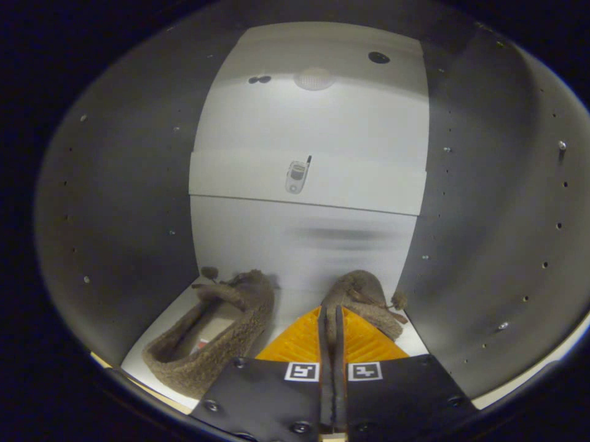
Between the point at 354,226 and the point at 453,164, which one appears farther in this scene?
the point at 354,226

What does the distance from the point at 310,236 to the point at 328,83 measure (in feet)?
0.882

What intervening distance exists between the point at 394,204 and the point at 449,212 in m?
0.088

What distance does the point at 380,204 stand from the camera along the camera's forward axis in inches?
10.26

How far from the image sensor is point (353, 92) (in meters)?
0.231

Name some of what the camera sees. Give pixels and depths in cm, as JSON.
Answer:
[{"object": "cross rail", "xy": [365, 187], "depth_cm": 25.9}, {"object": "open shoe cabinet", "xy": [506, 234], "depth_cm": 9.0}, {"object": "white back panel", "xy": [311, 117], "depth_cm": 24.7}, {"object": "small metal fitting", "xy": [298, 177], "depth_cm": 26.7}]

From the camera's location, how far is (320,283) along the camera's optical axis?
0.992 feet

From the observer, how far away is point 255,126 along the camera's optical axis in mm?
257

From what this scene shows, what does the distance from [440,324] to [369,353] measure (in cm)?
15.8

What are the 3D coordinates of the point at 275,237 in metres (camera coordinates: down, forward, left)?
(0.027, 0.290, 0.028)

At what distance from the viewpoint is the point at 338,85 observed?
23.1cm

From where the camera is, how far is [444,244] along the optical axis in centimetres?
18.1

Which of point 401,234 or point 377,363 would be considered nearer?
point 377,363

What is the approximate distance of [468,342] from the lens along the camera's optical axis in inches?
3.84

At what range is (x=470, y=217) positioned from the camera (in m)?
0.141

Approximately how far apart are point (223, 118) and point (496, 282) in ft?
1.305

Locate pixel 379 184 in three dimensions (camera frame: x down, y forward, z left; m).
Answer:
(-0.059, 0.255, -0.114)

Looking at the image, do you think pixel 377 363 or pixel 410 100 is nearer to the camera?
pixel 377 363
